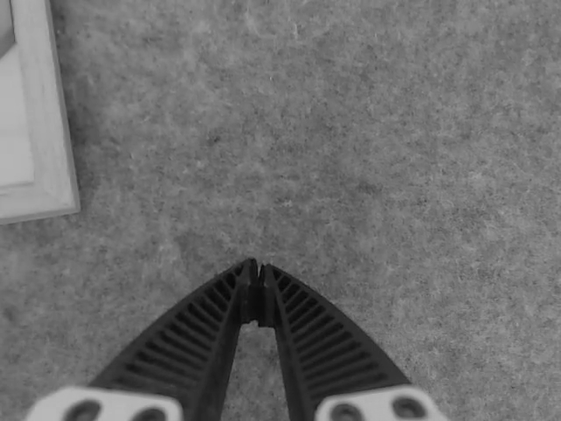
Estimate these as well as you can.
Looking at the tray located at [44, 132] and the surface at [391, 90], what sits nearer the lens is the tray located at [44, 132].
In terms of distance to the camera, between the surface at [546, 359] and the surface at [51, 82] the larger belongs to the surface at [546, 359].
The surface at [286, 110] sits 15.8 cm from the camera.
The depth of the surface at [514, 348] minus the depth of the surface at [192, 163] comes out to 2.6 cm.
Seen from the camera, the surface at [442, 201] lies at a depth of 17.2 cm.
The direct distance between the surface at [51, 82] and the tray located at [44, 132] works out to 1.7 cm.
